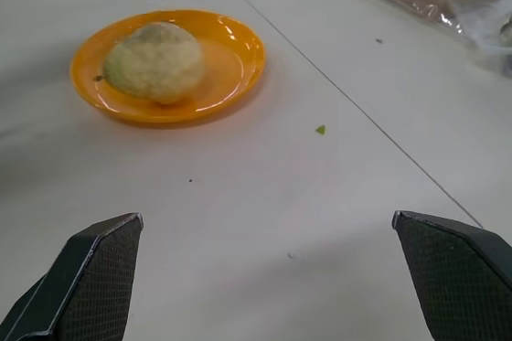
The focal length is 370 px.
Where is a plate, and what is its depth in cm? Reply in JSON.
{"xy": [234, 53], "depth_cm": 39.8}
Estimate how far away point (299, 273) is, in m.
0.23
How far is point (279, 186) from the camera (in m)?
0.29
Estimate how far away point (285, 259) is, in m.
0.24
